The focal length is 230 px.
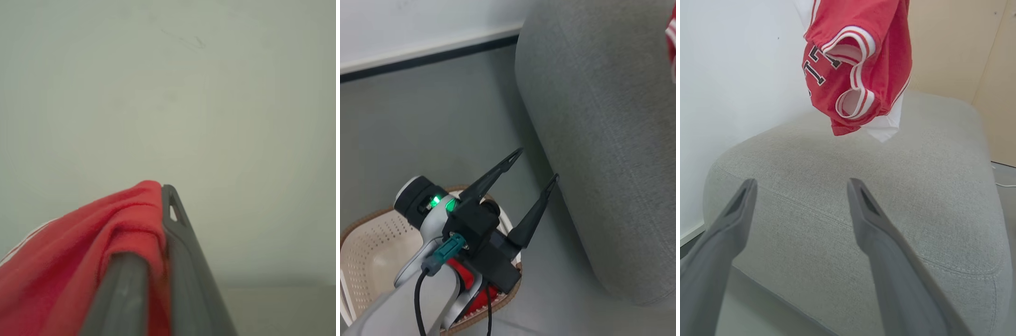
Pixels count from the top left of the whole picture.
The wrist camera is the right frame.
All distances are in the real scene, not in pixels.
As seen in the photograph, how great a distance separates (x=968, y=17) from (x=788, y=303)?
4.849 ft

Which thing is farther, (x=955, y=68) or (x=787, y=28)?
(x=955, y=68)

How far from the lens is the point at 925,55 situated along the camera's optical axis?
1.343 metres

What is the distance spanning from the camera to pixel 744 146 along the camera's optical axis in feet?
1.517

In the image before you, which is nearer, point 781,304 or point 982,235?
point 982,235

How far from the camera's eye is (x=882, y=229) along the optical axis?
9.0cm

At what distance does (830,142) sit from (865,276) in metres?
0.281

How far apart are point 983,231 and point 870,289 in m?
0.183

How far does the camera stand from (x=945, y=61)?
4.379 ft

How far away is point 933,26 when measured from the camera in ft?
4.196

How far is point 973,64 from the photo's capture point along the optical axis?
4.301ft

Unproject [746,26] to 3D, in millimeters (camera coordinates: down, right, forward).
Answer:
(-376, -261, 558)

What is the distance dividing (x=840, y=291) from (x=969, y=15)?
1425 mm

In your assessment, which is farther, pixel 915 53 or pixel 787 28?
pixel 915 53

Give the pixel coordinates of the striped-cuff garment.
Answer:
[860,71]

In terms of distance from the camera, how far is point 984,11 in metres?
1.210

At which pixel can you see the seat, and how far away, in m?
(827, 224), 0.343 m

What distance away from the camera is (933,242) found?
1.082 ft

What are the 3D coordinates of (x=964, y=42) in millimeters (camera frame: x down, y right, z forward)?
(-640, 590, 1281)
